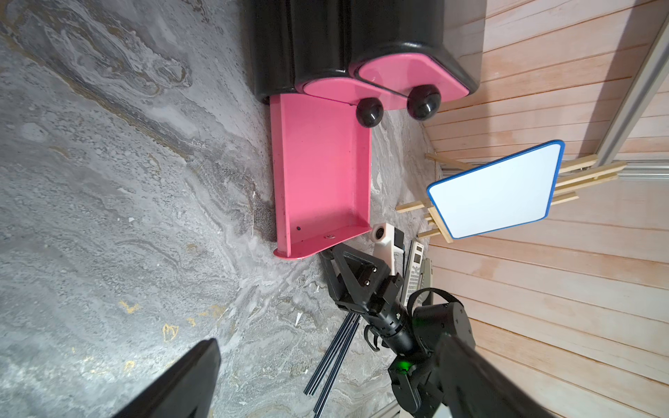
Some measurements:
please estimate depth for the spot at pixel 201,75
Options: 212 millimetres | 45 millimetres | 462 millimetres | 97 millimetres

212 millimetres

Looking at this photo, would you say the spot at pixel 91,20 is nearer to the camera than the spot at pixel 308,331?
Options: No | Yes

Yes

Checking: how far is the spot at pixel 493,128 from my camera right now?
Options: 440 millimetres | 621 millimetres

621 millimetres

